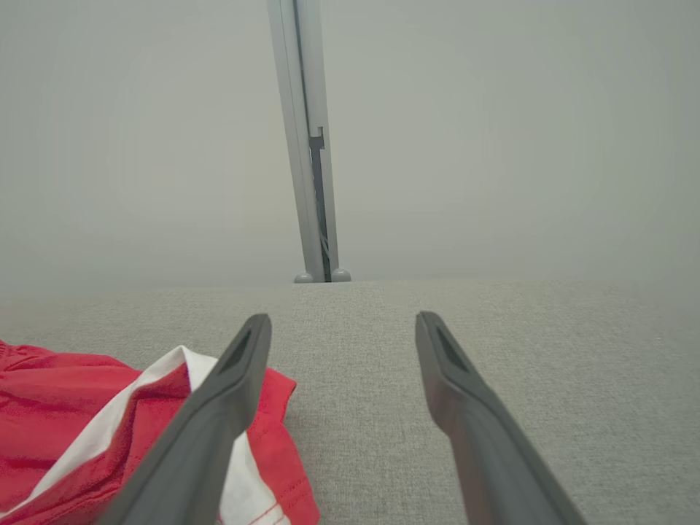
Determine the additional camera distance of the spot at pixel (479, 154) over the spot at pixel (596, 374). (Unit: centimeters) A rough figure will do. It's 37 centimeters farther away.
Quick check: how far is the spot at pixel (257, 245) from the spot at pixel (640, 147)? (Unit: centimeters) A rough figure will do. My estimate is 67 centimeters.
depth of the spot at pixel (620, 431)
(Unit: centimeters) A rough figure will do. Roughly 20 centimeters from the viewpoint.
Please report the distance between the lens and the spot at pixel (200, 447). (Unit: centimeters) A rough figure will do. I'd estimate 6 centimeters.
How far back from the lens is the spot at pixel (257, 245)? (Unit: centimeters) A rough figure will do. About 69 centimeters from the camera.
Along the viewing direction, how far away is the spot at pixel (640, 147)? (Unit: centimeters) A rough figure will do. About 60 centimeters from the camera.
